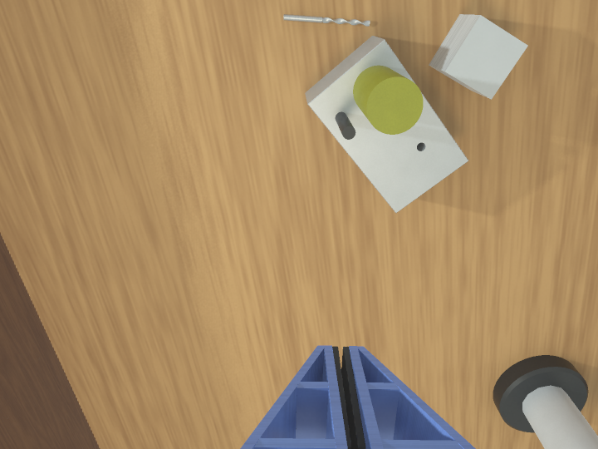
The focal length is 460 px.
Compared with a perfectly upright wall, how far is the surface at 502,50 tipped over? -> 90°
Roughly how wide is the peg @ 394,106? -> 32 millimetres
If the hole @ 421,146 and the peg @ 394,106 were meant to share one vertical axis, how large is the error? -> 52 millimetres
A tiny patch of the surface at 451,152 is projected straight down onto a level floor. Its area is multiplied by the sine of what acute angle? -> 90°
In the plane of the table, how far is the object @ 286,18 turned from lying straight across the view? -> 4°
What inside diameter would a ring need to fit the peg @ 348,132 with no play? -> 8 millimetres
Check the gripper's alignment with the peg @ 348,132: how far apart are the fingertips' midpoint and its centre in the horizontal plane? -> 28 millimetres
